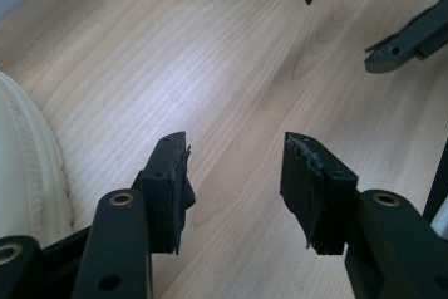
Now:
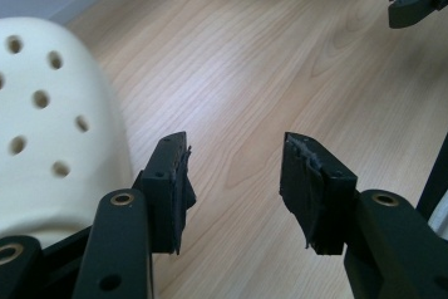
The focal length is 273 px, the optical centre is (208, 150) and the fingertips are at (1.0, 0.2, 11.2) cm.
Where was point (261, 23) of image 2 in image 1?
[231, 17]
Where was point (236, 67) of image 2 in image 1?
[202, 72]
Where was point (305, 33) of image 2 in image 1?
[284, 26]
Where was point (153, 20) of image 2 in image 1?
[98, 21]
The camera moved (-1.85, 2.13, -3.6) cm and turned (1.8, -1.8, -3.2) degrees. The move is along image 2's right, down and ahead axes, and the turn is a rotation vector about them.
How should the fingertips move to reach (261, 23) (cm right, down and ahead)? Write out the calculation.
In image 1: (231, 17)
Lens distortion: small
With the camera's turn undone = (231, 17) rotated by (-1.8, 1.8, 3.2) degrees = (246, 29)
Shift in x = 246 - 261 = -15 px
Pixels from centre = 246 - 208 = 38 px
Depth = (focal length * move right - pixels from centre * move ahead) / shift = (273 * (-1.85) - 38 * (-3.6)) / (-15) = (-505.05 - (-136.8)) / (-15) = -368.25 / (-15) = 24.6 cm
Right of the camera = (x - centre x) * depth / focal length = (261 - 208) * 24.6 / 273 = 4.8 cm
Down from the camera = (y - centre y) * depth / focal length = (23 - 150) * 24.6 / 273 = -11.4 cm
From the fingertips = (right, down, depth) - fingertips = (4.8, -11.4, 24.6) - (1.0, 0.2, 11.2) = (3.8, -11.6, 13.4) cm
Between the fingers? no
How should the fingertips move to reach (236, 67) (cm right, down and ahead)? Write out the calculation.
In image 1: (202, 72)
Lens distortion: small
With the camera's turn undone = (202, 72) rotated by (-1.8, 1.8, 3.2) degrees = (215, 81)
Shift in x = 215 - 236 = -21 px
Pixels from centre = 215 - 208 = 7 px
Depth = (focal length * move right - pixels from centre * move ahead) / shift = (273 * (-1.85) - 7 * (-3.6)) / (-21) = (-505.05 - (-25.2)) / (-21) = -479.85 / (-21) = 22.9 cm
Right of the camera = (x - centre x) * depth / focal length = (236 - 208) * 22.9 / 273 = 2.3 cm
Down from the camera = (y - centre y) * depth / focal length = (67 - 150) * 22.9 / 273 = -7.0 cm
From the fingertips = (right, down, depth) - fingertips = (2.3, -7.0, 22.9) - (1.0, 0.2, 11.2) = (1.3, -7.2, 11.7) cm
Between the fingers? no
